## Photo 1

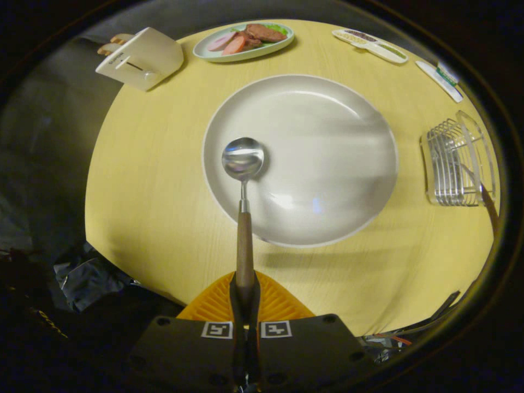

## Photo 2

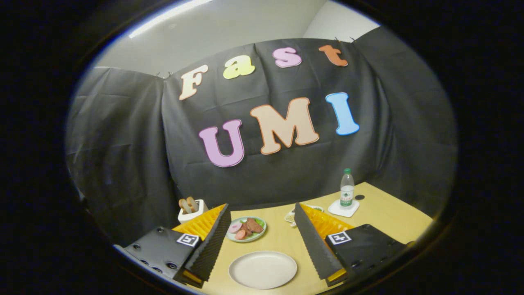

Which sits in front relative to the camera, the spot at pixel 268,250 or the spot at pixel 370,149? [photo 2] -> spot at pixel 268,250
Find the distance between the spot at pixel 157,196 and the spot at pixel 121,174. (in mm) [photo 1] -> 132
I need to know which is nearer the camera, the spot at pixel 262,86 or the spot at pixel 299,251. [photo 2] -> spot at pixel 299,251
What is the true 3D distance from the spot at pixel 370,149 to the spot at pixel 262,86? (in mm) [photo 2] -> 844
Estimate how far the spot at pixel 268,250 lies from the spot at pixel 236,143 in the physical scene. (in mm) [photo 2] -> 676
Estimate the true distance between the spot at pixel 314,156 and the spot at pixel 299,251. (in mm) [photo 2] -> 597
